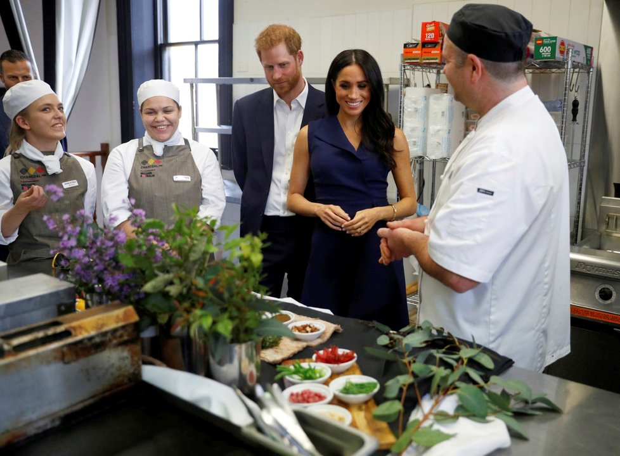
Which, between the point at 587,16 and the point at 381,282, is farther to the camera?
the point at 587,16

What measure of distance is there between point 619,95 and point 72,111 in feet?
16.1

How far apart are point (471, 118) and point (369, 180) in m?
0.95

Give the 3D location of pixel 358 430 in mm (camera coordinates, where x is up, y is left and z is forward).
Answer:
(-284, -68, 833)

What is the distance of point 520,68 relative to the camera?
1.47 metres

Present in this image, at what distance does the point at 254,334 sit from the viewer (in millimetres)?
1048

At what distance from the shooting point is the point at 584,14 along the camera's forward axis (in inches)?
114

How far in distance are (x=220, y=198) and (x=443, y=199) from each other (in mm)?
1159

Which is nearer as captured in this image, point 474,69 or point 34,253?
point 474,69

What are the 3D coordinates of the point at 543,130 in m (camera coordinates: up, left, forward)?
(0.24, -0.57, 1.45)

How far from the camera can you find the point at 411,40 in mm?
3584

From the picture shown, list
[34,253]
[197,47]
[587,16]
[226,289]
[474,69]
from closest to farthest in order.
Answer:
[226,289] < [474,69] < [34,253] < [587,16] < [197,47]

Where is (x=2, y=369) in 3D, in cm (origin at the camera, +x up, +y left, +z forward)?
(-20, 44, 84)

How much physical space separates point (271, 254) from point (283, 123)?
0.58 meters

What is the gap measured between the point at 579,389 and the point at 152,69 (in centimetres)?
509

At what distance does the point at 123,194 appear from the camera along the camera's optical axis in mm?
2332

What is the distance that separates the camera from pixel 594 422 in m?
1.11

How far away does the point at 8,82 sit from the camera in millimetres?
3393

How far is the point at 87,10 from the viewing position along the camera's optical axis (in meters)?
4.67

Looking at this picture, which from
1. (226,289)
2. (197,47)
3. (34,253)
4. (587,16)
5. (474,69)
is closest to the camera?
(226,289)

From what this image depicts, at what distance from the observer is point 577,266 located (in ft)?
8.14

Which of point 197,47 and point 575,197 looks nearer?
point 575,197

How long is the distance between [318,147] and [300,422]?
1.57 m
